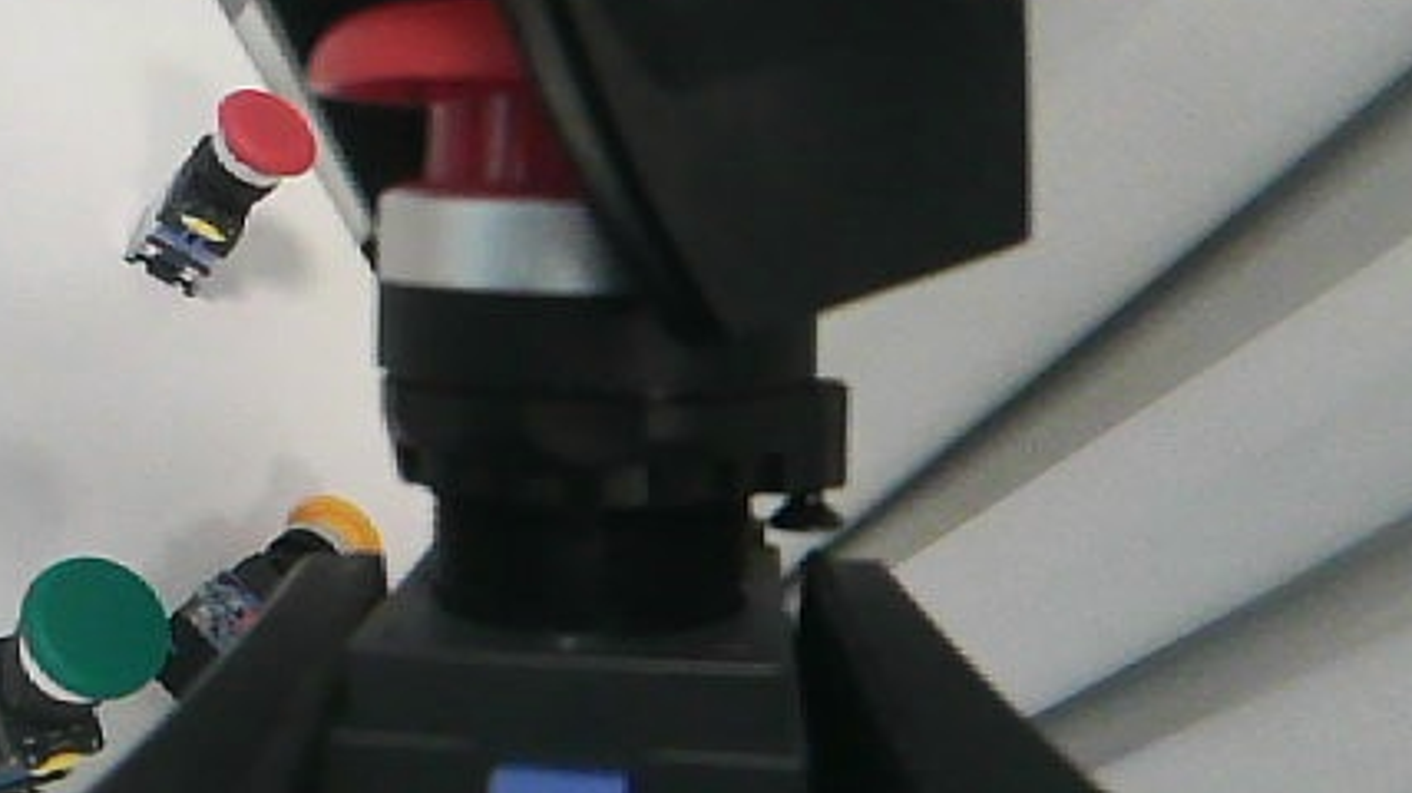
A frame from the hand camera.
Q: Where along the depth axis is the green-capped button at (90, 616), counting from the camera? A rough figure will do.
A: 41 cm.
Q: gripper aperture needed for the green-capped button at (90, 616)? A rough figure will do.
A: 4 cm.
